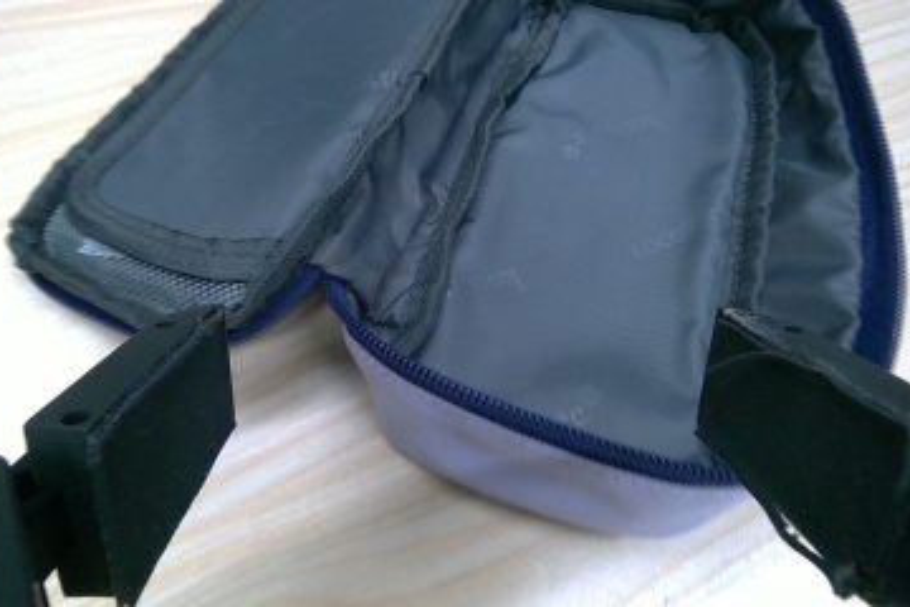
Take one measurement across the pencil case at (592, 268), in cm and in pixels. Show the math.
Physical size ≈ 24.7 cm
Edge pixels: (26, 268), (901, 268)
Size in pixels = 901 − 26 = 875 px
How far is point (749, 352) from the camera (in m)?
0.083
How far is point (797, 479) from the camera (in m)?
0.076
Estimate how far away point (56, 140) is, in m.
0.190
